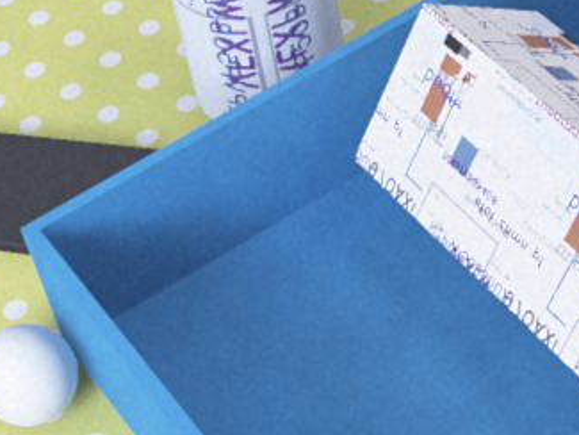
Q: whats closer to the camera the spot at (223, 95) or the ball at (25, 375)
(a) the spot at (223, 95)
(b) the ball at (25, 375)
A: (b)
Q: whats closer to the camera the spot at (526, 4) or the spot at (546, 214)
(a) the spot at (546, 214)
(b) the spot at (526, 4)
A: (a)
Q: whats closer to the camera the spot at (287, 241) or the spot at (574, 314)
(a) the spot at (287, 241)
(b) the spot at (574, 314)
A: (b)
